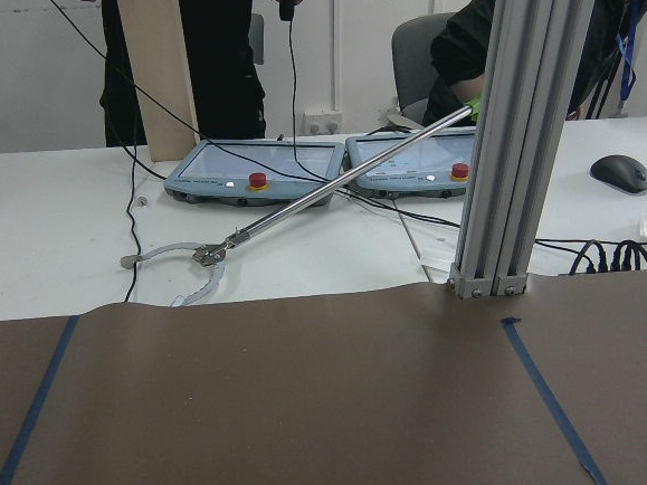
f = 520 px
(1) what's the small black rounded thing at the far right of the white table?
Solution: A computer mouse
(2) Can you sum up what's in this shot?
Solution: A white table with two blue-grey control panels, a grabber-like tool on a metal rod, an upright metal profile and cables, with a brown taped surface in front and people behind.
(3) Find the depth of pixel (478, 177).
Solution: Around 43.5 centimetres.
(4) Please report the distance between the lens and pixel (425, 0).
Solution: Around 218.8 centimetres.
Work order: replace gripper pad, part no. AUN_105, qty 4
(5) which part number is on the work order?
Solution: AUN_105
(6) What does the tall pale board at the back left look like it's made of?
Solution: Wood
